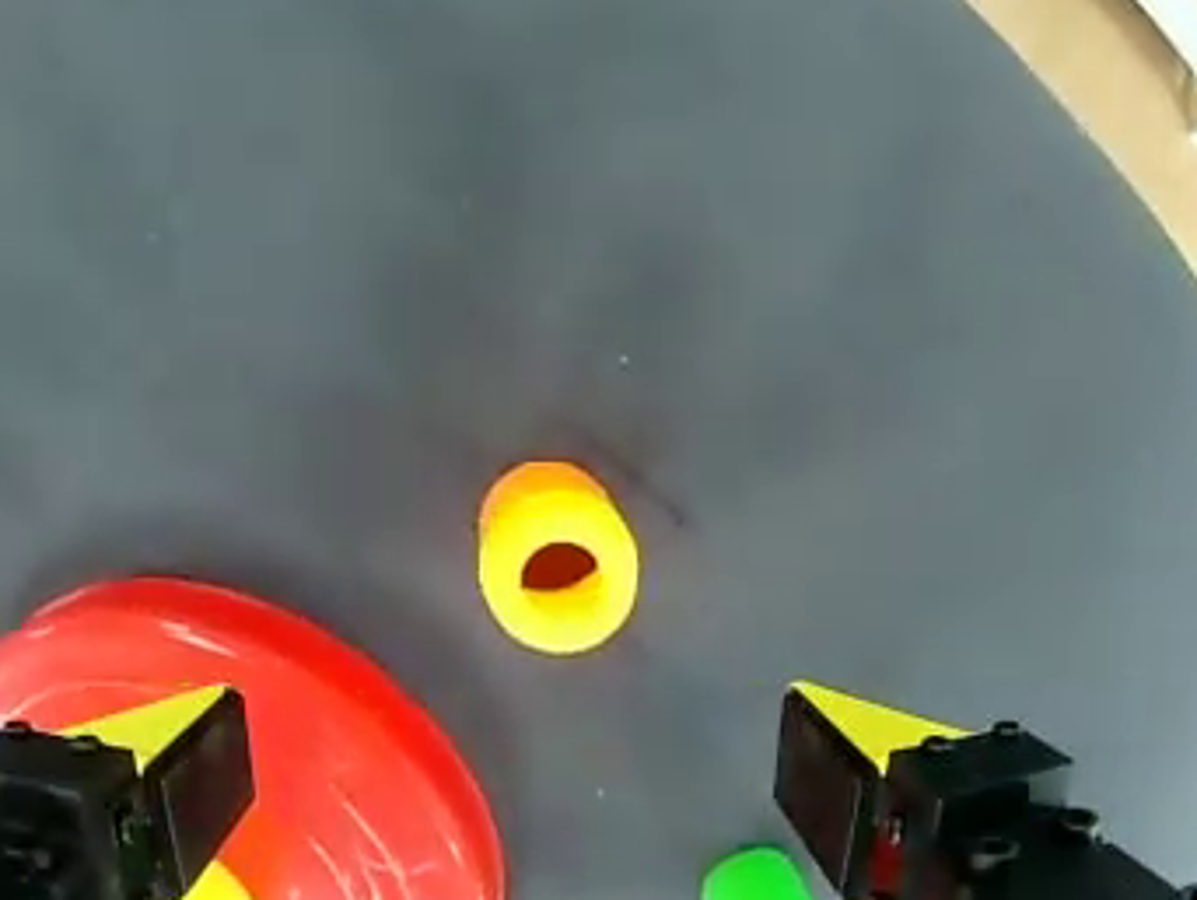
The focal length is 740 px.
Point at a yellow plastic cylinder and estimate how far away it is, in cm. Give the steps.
Pixel: (561, 569)
Opposite edges: (481, 558), (638, 558)
Apparent size = 638 - 481 = 157 px
Real size ≈ 2.7 cm
Distance = focal length * real size / apparent size = 740 * 2.7 / 157 = 12.7 cm
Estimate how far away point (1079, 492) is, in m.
0.183
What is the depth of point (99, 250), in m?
0.170
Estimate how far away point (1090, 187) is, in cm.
18.0
